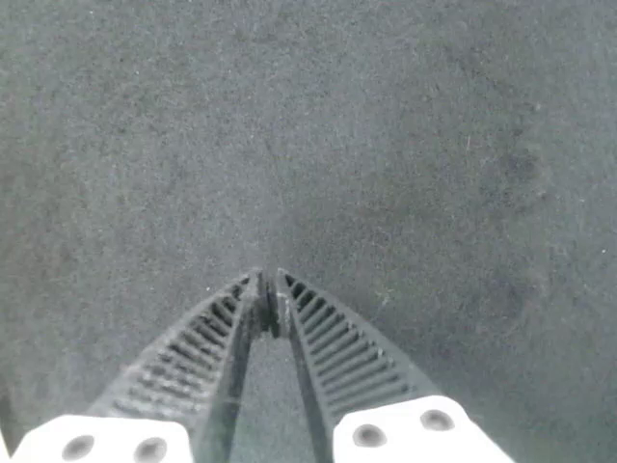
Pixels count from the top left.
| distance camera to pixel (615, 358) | 157 mm. |
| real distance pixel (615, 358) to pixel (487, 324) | 49 mm. |
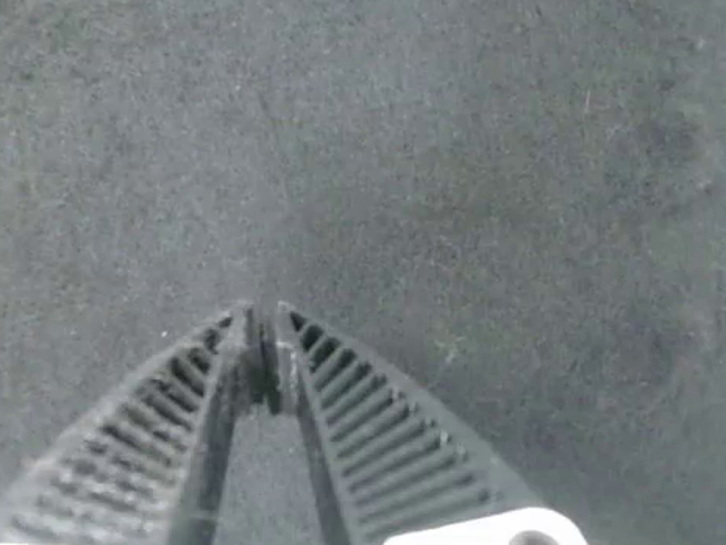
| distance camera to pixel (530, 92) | 163 mm. |
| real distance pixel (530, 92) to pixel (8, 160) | 116 mm. |
